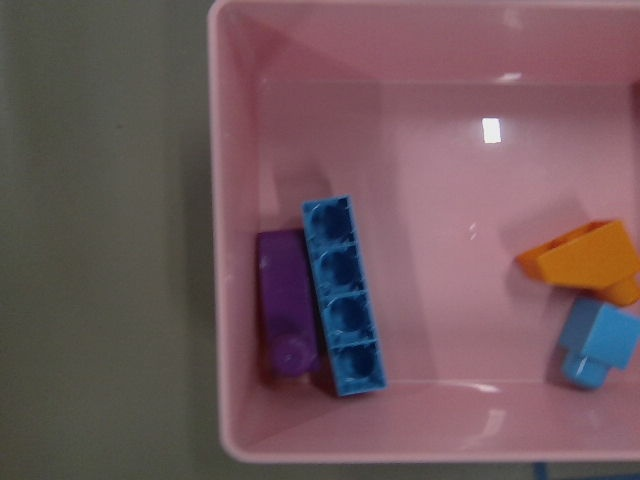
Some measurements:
Input: Which of point (148, 48) or point (566, 437) is the shorter distance from the camera? Use a full sentence.
Output: Of point (148, 48) and point (566, 437), the lower depth value goes to point (566, 437).
Input: Which of point (568, 46) or point (573, 79) is the shorter distance from the camera? Use a full sentence.
Output: Of point (568, 46) and point (573, 79), the lower depth value goes to point (568, 46).
Input: Which of point (274, 39) or point (328, 87) is the shorter distance from the camera? Use a full sentence.
Output: Of point (274, 39) and point (328, 87), the lower depth value goes to point (274, 39).
Input: For this image, is point (420, 217) less than 17 centimeters away from the camera? Yes or no?
Output: no
Input: Using depth, how far is point (274, 39) from point (573, 79)? Use a full sentence.
Output: The Euclidean distance from point (274, 39) to point (573, 79) measures 21.6 centimeters.
Input: Could you tell me how far apart point (420, 217) and point (566, 437) really are? Use a full sentence.
Output: The direct distance between point (420, 217) and point (566, 437) works out to 16.2 centimeters.
Input: Tell me the distance between point (148, 48) and point (568, 46). Tell me briefly.
Output: Straight-line distance, point (148, 48) to point (568, 46): 28.3 centimeters.
